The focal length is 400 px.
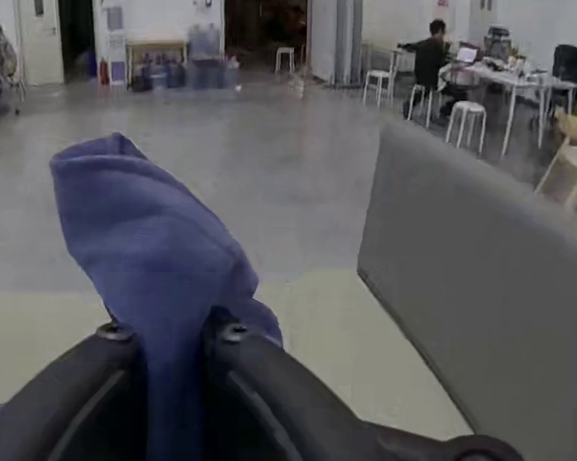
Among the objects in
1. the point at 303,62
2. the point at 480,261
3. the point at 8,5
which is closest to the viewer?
the point at 480,261

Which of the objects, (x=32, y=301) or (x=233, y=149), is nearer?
(x=32, y=301)

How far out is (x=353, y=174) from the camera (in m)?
3.370

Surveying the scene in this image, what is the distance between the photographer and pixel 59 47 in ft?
16.944

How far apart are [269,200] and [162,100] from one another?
2995 mm

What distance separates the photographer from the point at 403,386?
0.933 m

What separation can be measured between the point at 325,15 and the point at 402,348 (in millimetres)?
5973

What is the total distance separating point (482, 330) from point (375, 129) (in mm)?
3935

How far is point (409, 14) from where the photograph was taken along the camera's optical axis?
6.892 metres

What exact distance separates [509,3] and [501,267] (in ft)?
24.134

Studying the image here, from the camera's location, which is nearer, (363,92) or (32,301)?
(32,301)

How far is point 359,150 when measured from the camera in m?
3.873

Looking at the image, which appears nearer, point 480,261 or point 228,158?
point 480,261

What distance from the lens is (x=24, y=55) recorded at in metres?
4.958

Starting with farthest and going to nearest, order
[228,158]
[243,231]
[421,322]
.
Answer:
[228,158]
[243,231]
[421,322]

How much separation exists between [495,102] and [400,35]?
8.525ft

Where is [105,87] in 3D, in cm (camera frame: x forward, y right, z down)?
(539.8, -277.4, -217.2)

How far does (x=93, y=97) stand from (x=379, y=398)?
212.80 inches

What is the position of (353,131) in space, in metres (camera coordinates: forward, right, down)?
(4.370, 0.749, -1.063)

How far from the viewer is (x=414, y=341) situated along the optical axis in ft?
3.397

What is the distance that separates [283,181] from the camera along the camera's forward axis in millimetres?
3156

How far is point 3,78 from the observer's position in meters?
3.659

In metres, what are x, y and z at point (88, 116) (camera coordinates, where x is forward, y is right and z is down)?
(4.167, -2.351, -1.317)
